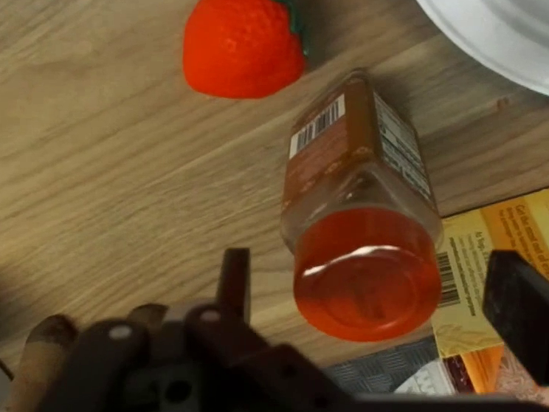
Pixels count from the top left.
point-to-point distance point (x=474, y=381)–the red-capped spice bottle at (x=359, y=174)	5 inches
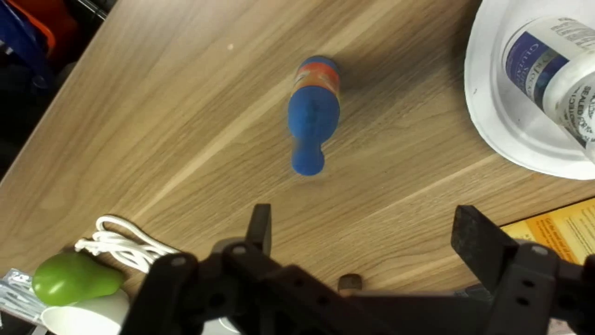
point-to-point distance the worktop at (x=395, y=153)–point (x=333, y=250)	6 inches
